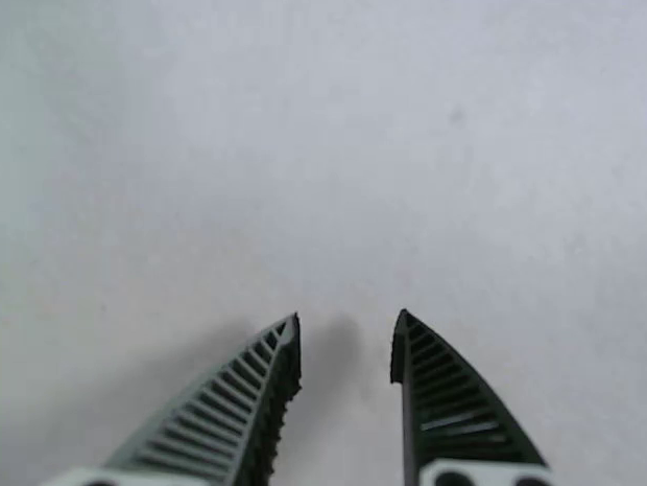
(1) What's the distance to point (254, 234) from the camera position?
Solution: 137 mm
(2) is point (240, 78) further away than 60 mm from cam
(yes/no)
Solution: yes
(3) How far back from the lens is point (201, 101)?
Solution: 139 mm
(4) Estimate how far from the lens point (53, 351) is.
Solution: 132 mm
